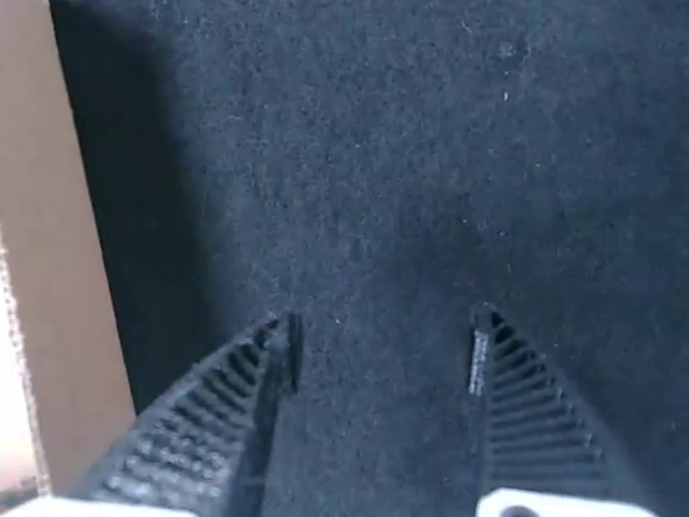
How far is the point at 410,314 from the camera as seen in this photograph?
17.5 cm

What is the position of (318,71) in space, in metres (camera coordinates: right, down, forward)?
(-0.008, -0.058, 0.183)

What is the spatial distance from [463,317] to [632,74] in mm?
90

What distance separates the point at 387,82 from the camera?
7.13 inches

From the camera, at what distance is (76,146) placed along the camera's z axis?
17.8 cm

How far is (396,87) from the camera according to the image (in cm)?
18.1

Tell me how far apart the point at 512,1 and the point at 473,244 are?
0.077 metres

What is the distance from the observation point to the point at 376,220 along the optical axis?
0.178m

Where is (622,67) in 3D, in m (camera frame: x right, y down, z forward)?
(0.085, -0.058, 0.175)

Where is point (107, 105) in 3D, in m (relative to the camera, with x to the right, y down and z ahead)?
(-0.074, -0.048, 0.187)

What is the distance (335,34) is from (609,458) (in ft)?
0.479

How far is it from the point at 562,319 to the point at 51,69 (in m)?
0.166

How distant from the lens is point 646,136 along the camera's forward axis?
173mm

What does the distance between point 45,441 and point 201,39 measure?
126 millimetres

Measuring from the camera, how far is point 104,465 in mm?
88

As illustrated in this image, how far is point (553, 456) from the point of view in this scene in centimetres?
8.8

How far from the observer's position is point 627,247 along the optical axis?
0.560 ft

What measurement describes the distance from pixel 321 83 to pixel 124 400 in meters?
0.110
